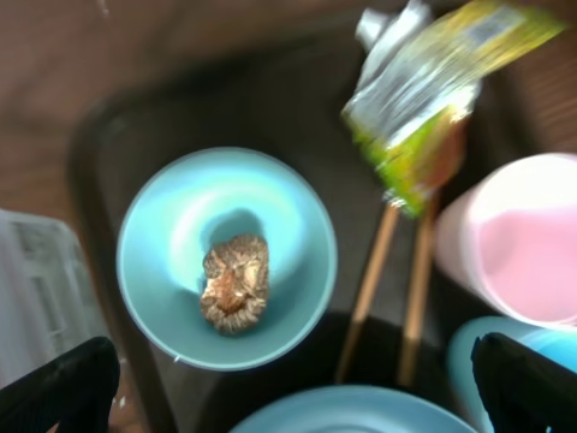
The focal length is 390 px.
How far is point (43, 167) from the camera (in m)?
0.27
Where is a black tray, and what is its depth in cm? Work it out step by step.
Pixel: (261, 101)
Edge pixels: (99, 284), (380, 198)
Span in the image = √((380 − 99)² + (284 − 198)²) = 294 px
Physical span ≈ 19.7 cm
Depth = focal length × physical span / span in the image = 390 × 19.7 / 294 = 26.1 cm
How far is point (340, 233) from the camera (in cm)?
26.1
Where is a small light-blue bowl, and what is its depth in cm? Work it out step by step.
Pixel: (226, 193)
Edge pixels: (148, 337), (304, 180)
Span in the image = √((304 − 148)² + (337 − 180)²) = 221 px
Physical span ≈ 13.5 cm
Depth = focal length × physical span / span in the image = 390 × 13.5 / 221 = 23.8 cm
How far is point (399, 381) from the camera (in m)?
0.25
